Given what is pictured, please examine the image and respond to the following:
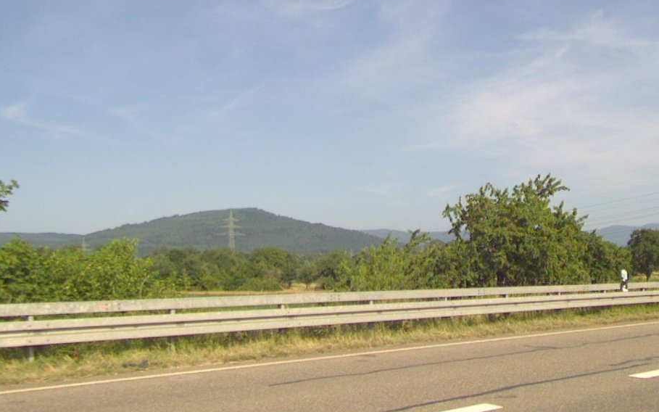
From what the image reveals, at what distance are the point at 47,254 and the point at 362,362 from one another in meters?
8.52

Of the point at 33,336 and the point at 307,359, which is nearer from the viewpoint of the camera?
the point at 33,336

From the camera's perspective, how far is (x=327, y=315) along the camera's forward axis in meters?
12.1

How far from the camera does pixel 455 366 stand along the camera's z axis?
9583 mm

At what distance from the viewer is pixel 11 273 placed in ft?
46.3

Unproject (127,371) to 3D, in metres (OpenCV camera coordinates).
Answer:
(-2.60, 2.05, 9.30)

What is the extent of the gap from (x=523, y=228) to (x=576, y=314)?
57.0ft

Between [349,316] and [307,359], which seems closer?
[307,359]

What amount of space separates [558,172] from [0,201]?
2964 centimetres

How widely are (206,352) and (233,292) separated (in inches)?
42.4

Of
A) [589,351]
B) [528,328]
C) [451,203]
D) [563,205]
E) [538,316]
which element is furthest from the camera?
[451,203]

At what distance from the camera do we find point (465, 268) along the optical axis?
115 feet

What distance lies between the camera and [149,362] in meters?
9.74

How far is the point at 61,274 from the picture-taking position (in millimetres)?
15672

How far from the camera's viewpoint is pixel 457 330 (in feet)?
44.5

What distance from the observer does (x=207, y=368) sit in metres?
9.43

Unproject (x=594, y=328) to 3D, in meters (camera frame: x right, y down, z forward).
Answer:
(5.55, 2.46, 14.70)

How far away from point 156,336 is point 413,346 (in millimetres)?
4115

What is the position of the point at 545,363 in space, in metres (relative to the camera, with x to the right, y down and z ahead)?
(3.05, 2.12, 9.90)

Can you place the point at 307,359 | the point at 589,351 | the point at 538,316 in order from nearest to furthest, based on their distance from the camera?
1. the point at 307,359
2. the point at 589,351
3. the point at 538,316

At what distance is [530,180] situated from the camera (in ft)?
124

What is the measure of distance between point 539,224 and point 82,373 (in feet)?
102

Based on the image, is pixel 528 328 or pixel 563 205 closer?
pixel 528 328
